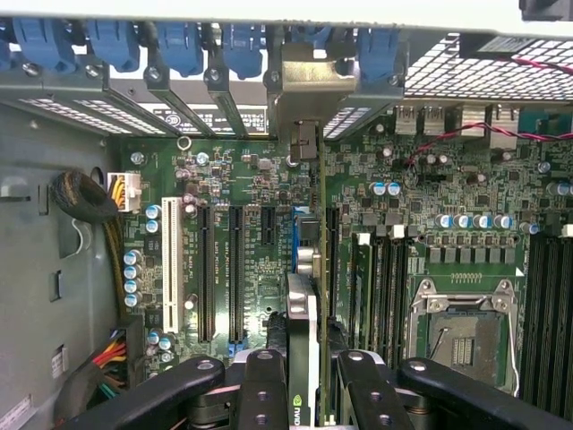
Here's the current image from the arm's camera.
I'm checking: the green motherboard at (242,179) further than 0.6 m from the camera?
no
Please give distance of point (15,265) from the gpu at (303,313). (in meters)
0.122 m
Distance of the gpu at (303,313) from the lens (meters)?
0.133 m
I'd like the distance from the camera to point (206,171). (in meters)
0.230 m
